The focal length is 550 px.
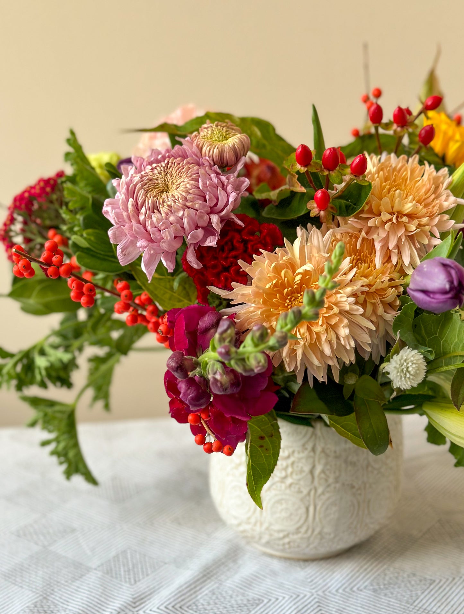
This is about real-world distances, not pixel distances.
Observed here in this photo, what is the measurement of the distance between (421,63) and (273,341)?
0.95 meters

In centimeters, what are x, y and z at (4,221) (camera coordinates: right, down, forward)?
(-22, -8, 52)

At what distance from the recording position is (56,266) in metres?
0.37

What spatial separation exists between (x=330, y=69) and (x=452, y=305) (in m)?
0.85

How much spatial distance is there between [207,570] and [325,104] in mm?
857

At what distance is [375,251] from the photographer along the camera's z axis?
0.37m

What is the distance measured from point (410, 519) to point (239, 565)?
19 cm

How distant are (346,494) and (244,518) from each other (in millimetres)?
96

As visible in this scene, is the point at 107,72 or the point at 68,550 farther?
the point at 107,72

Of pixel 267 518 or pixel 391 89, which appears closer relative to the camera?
pixel 267 518

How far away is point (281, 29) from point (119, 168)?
26.9 inches

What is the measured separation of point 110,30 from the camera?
97 cm

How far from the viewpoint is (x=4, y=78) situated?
96 cm

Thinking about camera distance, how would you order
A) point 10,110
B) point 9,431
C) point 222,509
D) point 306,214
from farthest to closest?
point 10,110, point 9,431, point 222,509, point 306,214

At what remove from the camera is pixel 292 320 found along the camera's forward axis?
0.27 meters

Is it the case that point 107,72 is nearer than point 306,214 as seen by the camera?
No

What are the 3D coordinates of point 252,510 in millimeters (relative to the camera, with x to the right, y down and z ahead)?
(18, 181, 491)

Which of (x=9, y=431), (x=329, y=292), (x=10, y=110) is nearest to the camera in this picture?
(x=329, y=292)

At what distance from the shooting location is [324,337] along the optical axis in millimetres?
333

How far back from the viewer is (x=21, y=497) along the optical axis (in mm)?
632

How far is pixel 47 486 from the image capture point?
0.66 m

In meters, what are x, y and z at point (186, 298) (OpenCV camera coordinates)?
(-0.03, -0.01, 0.43)

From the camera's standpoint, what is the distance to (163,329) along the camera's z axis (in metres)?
0.36
